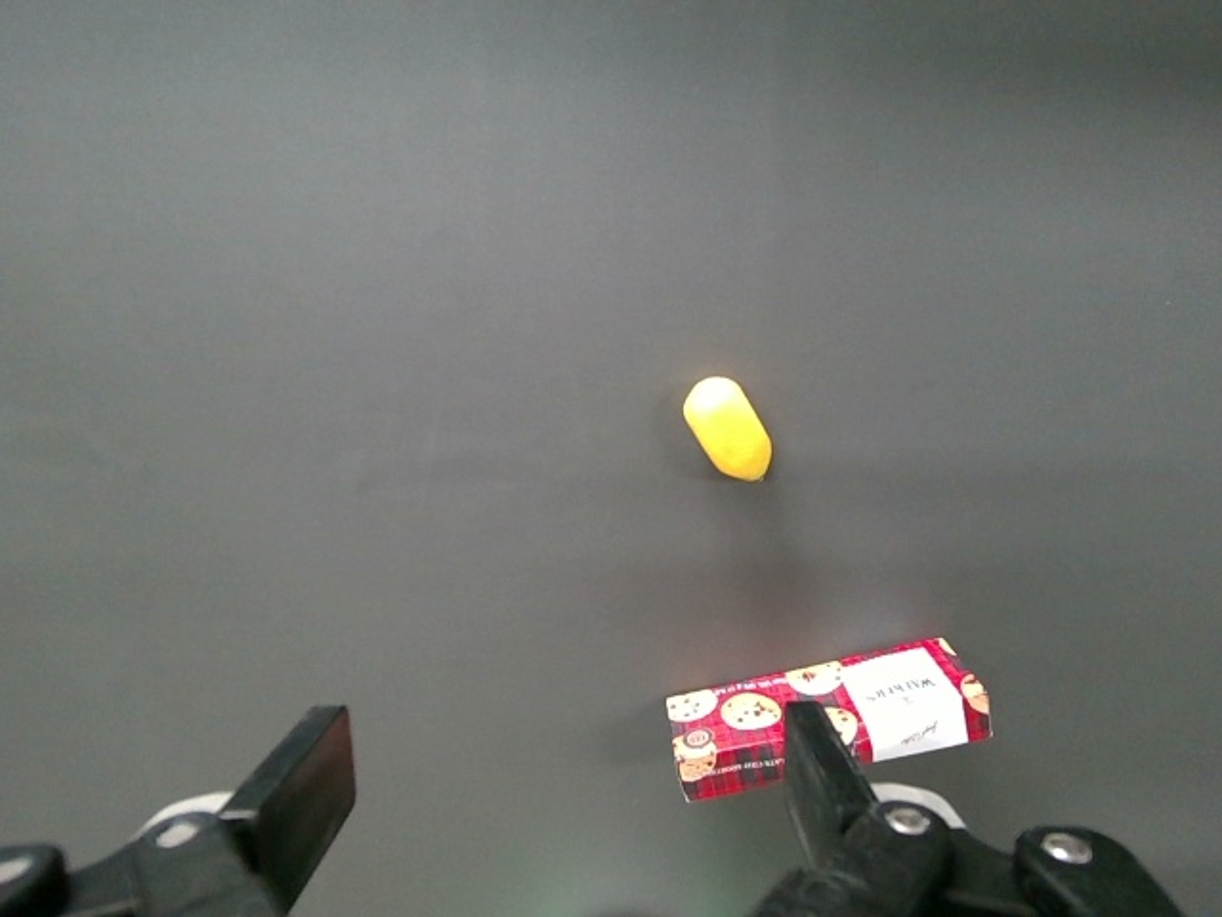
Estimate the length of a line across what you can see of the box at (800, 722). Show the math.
Real size: about 25.2 cm
Edge pixels: (672, 750), (980, 684)
Size in the image = sqrt((980 - 672)^2 + (750 - 684)^2) = 315 px
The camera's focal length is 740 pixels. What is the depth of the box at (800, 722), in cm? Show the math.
Depth = focal length * real size / size in the image = 740 * 25.2 / 315 = 59.2 cm
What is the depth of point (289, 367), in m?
0.571
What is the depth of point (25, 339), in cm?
56.4
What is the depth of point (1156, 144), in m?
0.539
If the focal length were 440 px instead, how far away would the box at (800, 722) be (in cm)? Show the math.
Depth = focal length * real size / size in the image = 440 * 25.2 / 315 = 35.2 cm
